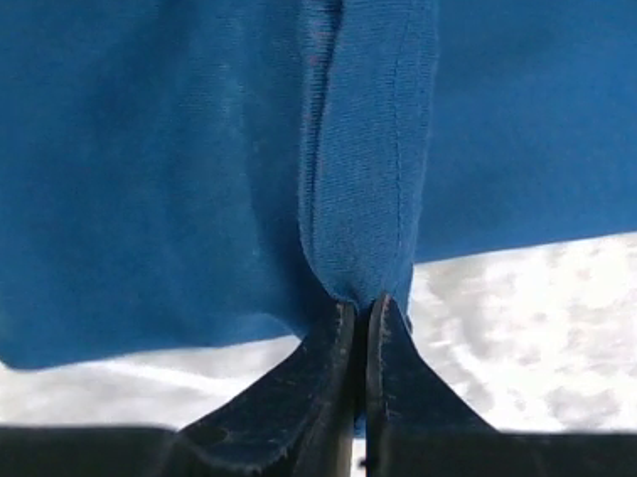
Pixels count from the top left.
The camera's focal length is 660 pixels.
**Question:** Depth of the surface at x=262, y=19 from the viewer?
Options: 353 millimetres | 173 millimetres
**Answer:** 173 millimetres

**Question:** Depth of the surface at x=100, y=241 from the viewer?
Options: 333 millimetres | 197 millimetres
**Answer:** 197 millimetres

**Question:** Depth of the surface at x=368, y=112 from the viewer?
Options: 748 millimetres | 1614 millimetres | 347 millimetres | 161 millimetres
**Answer:** 161 millimetres

